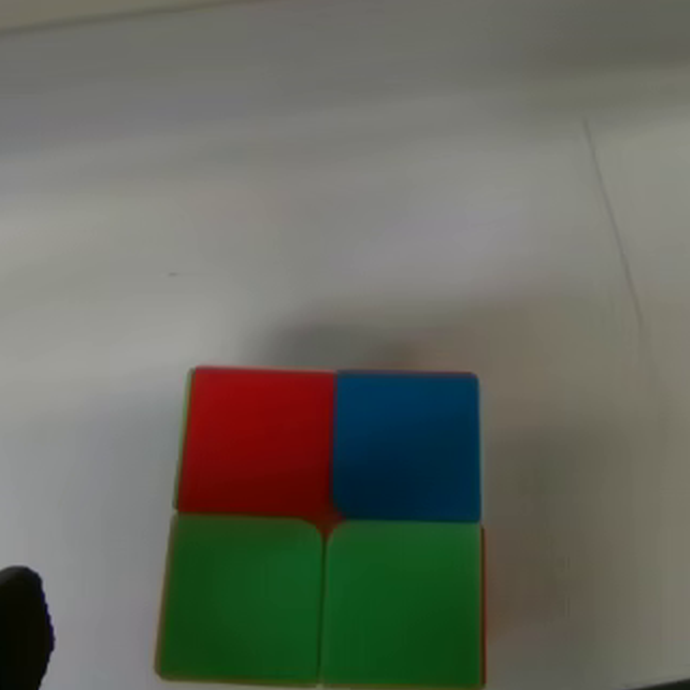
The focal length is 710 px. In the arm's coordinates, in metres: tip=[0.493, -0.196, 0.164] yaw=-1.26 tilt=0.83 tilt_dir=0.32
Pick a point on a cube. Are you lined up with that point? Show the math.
Cube: at (286, 577)
Spot straight below the gripper: (383, 592)
Offset right in the image ≈ -0.016 m
Offset up in the image ≈ 0.002 m
Image right, in the arm's axes = (cos(yaw), sin(yaw)) = (cos(-1.26), sin(-1.26)) = (0.306, -0.952)
Image up, in the arm's axes = (-sin(yaw), cos(yaw)) = (0.952, 0.306)
Move = offset right × image right + offset up × image up = -0.016 × (0.306, -0.952) + 0.002 × (0.952, 0.306) = (-0.003, 0.016) m
Target = tip + move = (0.493, -0.196) + (-0.003, 0.016) = (0.490, -0.180) m
Distance to move = √((-0.003)² + 0.016²) = 0.016 m
Lined up (within 0.02 m)? 0.016 < 0.02, so yes
